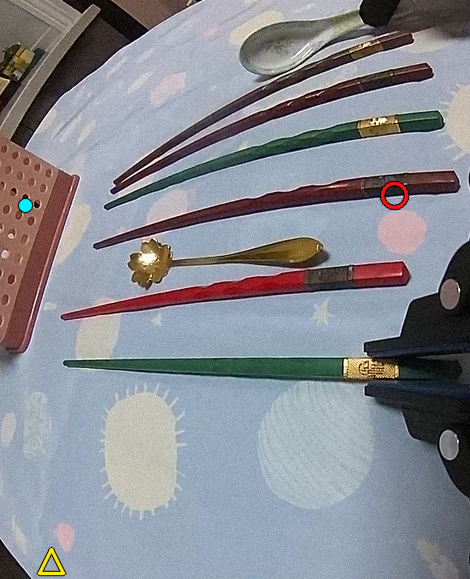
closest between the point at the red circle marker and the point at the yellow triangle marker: point at the red circle marker
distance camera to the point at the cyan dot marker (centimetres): 31.2
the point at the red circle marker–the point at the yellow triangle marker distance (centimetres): 29.5
